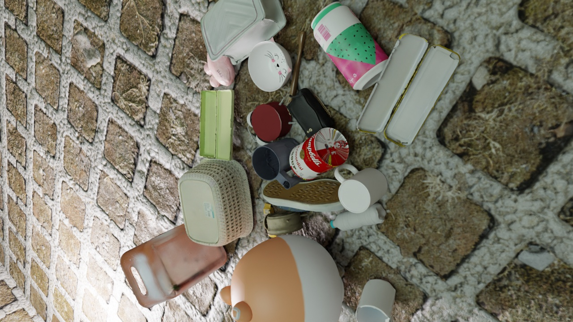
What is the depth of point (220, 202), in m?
1.069
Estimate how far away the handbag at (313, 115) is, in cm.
93.9
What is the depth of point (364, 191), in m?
0.850
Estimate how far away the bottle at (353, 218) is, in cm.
94.1
